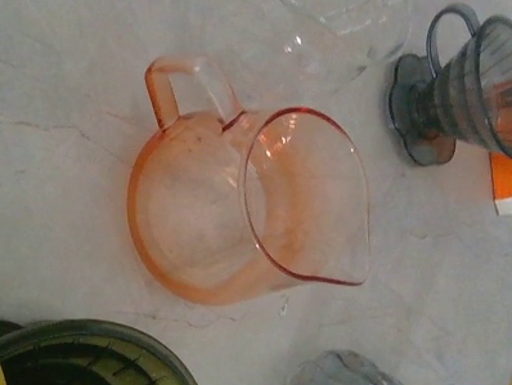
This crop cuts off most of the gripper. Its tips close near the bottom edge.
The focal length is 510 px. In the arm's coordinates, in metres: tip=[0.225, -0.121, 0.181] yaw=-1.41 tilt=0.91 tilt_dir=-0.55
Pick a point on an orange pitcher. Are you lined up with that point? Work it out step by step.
Orange pitcher: pixel (243, 231)
Spot straight below the gripper: (93, 342)
Gap right in the image: about 0.067 m
Gap up in the image: about 0.038 m
Image right, in the arm's axes = (cos(yaw), sin(yaw)) = (cos(-1.41), sin(-1.41)) = (0.160, -0.987)
Image up, in the arm's axes = (-sin(yaw), cos(yaw)) = (0.987, 0.160)
Move = gap right * image right + gap up * image up = 0.067 * (0.160, -0.987) + 0.038 * (0.987, 0.160) = (0.048, -0.060) m
New position = tip + move = (0.225, -0.121) + (0.048, -0.060) = (0.273, -0.181) m
Length of the move = sqrt(0.048^2 + (-0.060)^2) = 0.077 m
Lined up (within 0.02 m)? 0.077 >= 0.02, so no
